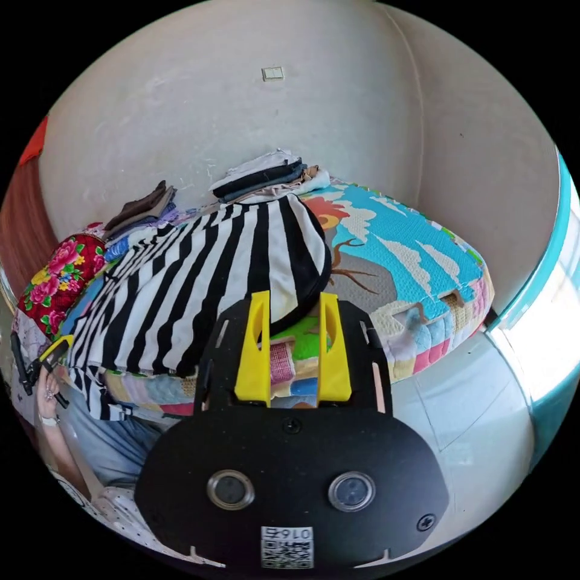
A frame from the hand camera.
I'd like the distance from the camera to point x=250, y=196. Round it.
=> about 28 inches
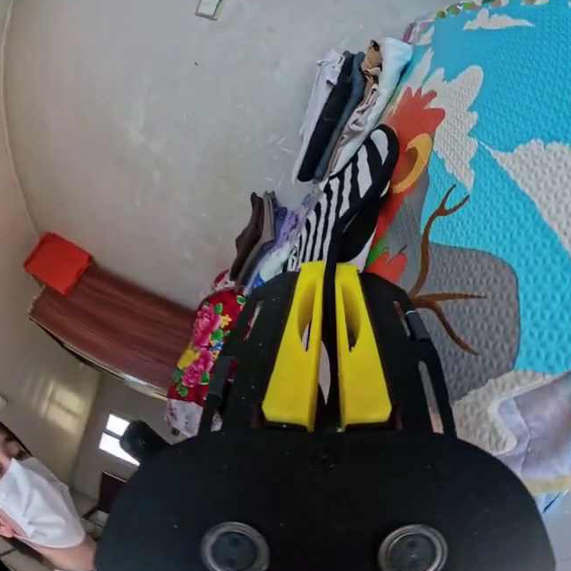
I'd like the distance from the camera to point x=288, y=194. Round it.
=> about 53 inches
